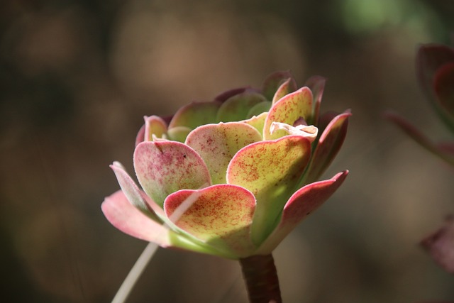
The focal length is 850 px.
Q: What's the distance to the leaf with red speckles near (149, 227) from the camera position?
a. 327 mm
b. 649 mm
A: a.
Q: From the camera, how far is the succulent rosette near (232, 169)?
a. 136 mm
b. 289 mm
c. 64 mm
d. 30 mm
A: b.
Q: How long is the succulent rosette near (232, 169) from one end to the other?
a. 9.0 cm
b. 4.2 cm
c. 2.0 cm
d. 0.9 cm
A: a.
